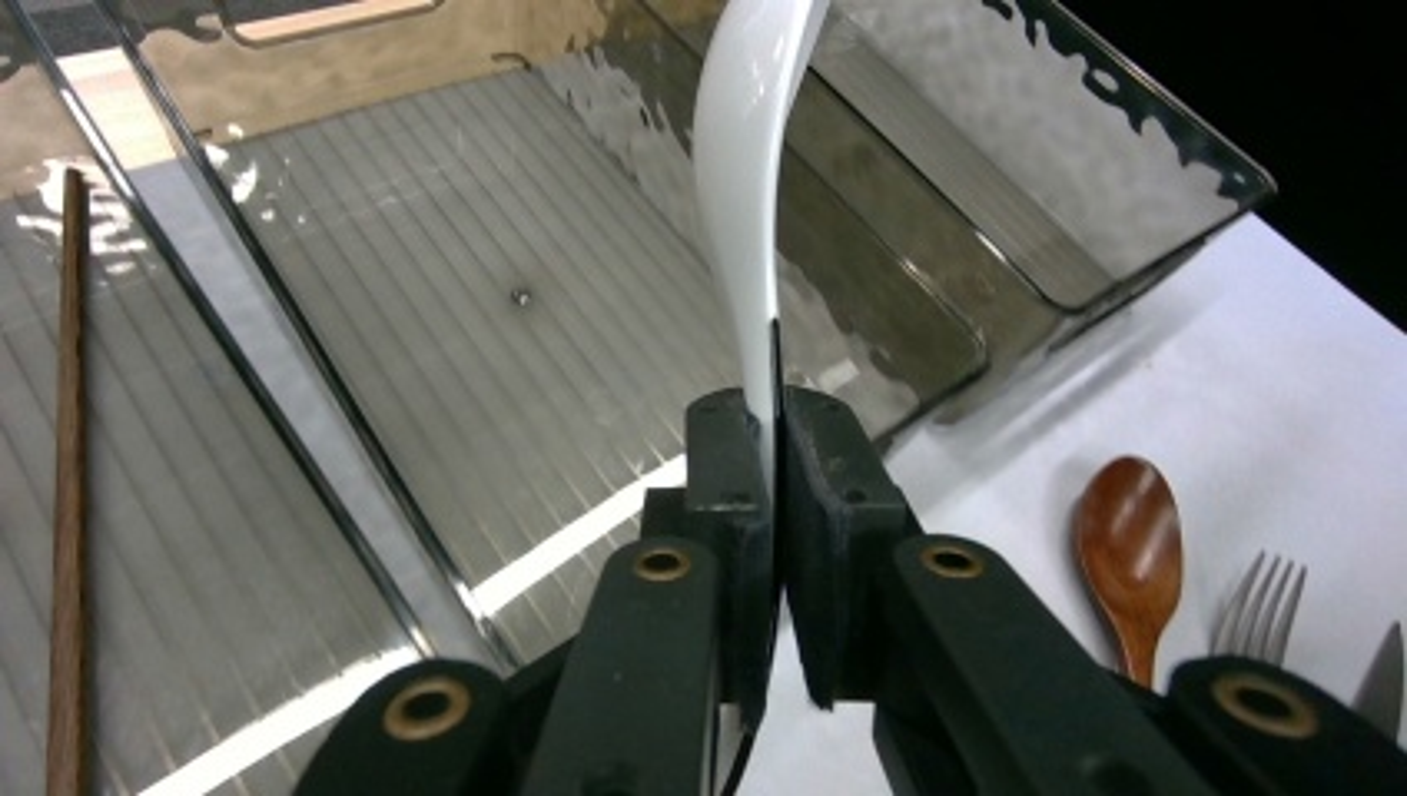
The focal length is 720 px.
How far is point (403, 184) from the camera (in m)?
0.288
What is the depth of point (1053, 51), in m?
0.327
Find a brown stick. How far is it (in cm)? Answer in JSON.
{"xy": [74, 731], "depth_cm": 17.7}
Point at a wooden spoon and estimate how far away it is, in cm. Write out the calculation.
Pixel: (1126, 519)
Endpoints: (1086, 573), (1179, 573)
Size in pixels = 1179 − 1086 = 93 px
Physical size ≈ 3.4 cm
Depth = focal length × physical size ÷ size in pixels = 720 × 3.4 ÷ 93 = 26.3 cm
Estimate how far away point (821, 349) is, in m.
0.272
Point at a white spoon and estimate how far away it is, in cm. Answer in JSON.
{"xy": [741, 230], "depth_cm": 9.7}
